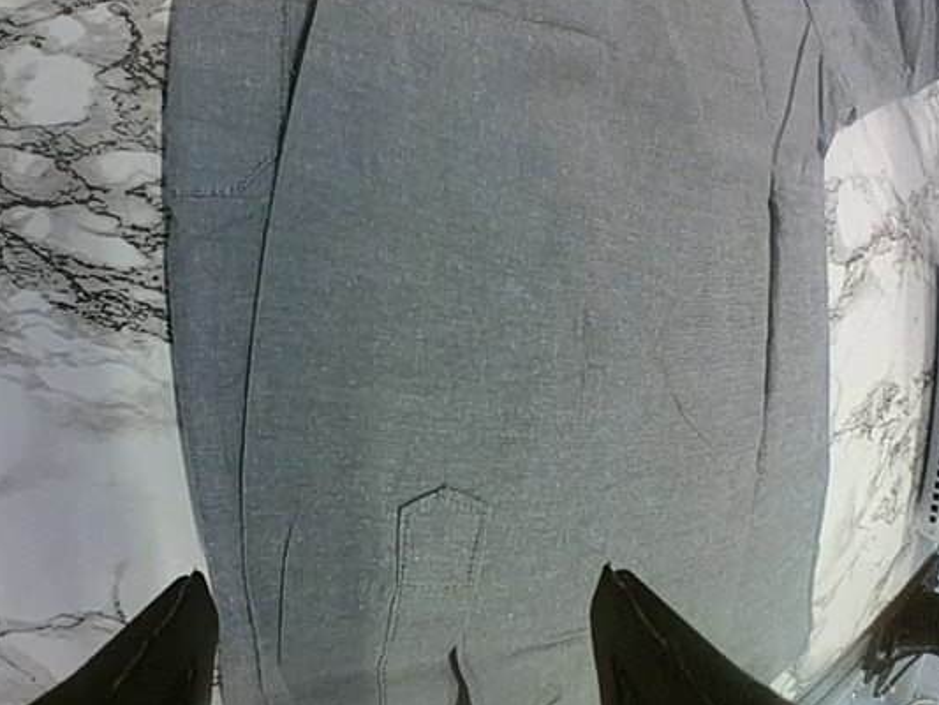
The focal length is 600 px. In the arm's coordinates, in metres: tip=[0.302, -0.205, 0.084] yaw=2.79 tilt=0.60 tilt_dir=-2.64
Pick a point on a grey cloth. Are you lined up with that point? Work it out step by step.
Grey cloth: at (502, 122)
Spot straight below the gripper: (295, 491)
Offset right in the image ≈ 0.073 m
Offset up in the image ≈ 0.113 m
Image right, in the arm's axes = (cos(yaw), sin(yaw)) = (cos(2.79), sin(2.79)) = (-0.939, 0.344)
Image up, in the arm's axes = (-sin(yaw), cos(yaw)) = (-0.344, -0.939)
Move = offset right × image right + offset up × image up = 0.073 × (-0.939, 0.344) + 0.113 × (-0.344, -0.939) = (-0.107, -0.081) m
Target = tip + move = (0.302, -0.205) + (-0.107, -0.081) = (0.195, -0.286) m
Length of the move = √((-0.107)² + (-0.081)²) = 0.134 m
Lined up (within 0.02 m)? 0.134 ≥ 0.02, so no
